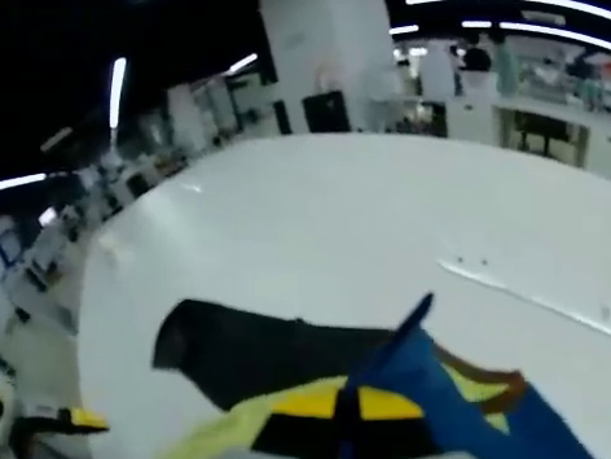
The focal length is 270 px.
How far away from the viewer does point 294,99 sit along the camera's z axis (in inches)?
112.69

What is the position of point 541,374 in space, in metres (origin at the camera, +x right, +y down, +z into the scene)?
(0.234, 0.139, 0.166)

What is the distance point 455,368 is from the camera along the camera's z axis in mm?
210

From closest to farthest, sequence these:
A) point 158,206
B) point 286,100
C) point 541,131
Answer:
point 158,206
point 541,131
point 286,100

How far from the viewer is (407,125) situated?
254.6 centimetres

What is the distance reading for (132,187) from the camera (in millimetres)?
4107

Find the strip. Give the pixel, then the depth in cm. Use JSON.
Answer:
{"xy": [537, 301], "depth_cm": 23.7}

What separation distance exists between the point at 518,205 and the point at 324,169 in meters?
0.54

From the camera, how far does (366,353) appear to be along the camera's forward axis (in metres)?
0.26

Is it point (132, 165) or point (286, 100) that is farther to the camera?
point (132, 165)

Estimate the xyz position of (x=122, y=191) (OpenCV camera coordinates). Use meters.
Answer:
(-3.228, -0.761, 3.979)

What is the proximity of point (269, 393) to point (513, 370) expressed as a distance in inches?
10.14

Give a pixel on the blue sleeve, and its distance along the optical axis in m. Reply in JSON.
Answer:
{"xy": [486, 424], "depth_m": 0.145}

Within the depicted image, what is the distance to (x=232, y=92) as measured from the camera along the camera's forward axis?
530.6 centimetres

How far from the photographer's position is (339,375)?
248mm

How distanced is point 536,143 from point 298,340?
3609 millimetres

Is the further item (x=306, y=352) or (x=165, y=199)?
(x=165, y=199)

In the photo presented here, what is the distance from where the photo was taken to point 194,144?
519.5 cm

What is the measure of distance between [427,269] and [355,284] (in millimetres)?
104
